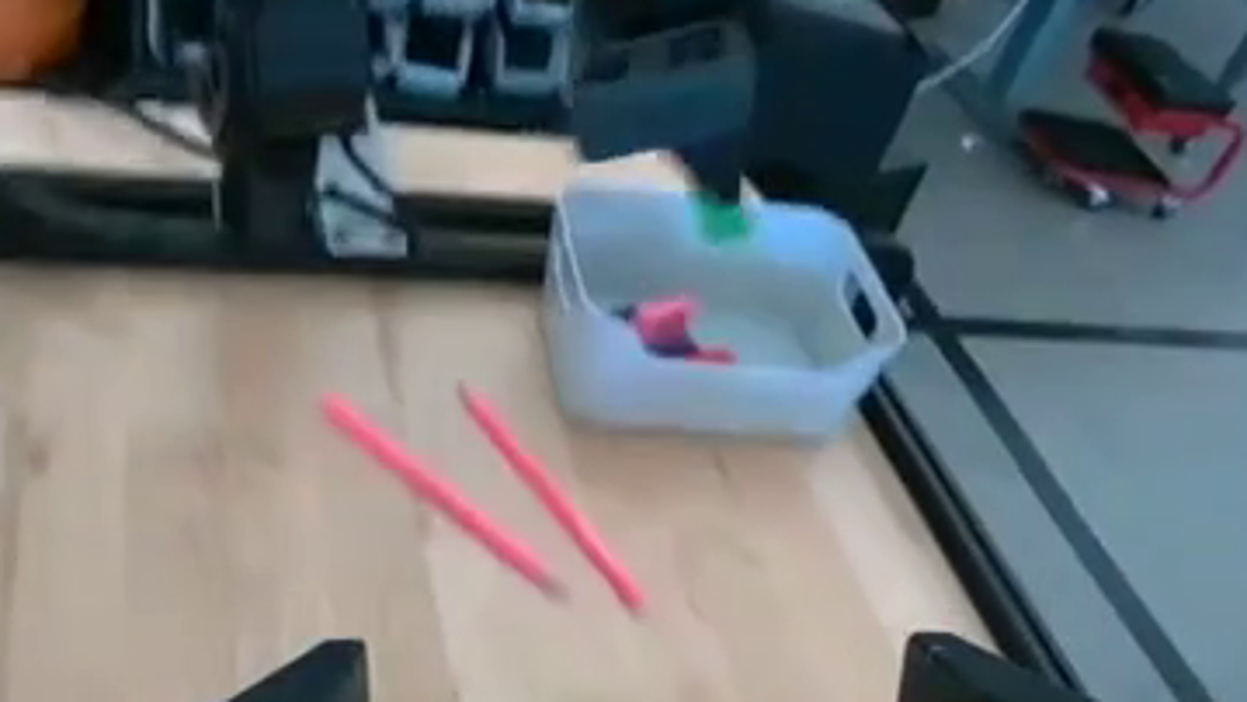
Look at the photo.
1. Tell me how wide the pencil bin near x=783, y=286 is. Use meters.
0.210 m
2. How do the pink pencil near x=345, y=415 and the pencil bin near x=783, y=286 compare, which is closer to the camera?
the pink pencil
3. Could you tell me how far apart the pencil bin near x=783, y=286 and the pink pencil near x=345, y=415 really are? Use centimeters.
31.5 cm
